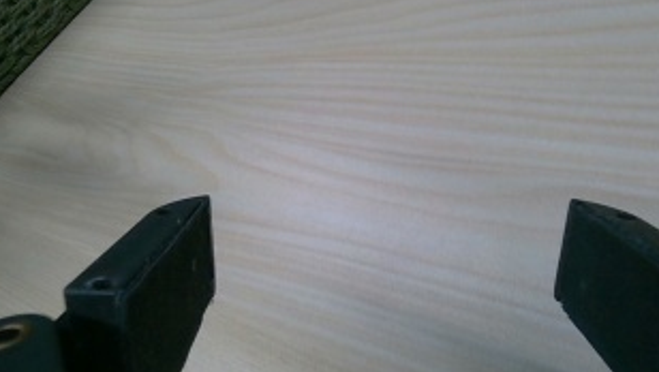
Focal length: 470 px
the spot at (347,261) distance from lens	17 cm.
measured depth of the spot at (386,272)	16 cm.
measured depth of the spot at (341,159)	20 cm.
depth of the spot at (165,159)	24 cm.
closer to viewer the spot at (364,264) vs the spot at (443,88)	The spot at (364,264).
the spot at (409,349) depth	15 cm.
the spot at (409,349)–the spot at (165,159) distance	16 cm.
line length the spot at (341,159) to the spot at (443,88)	5 cm.
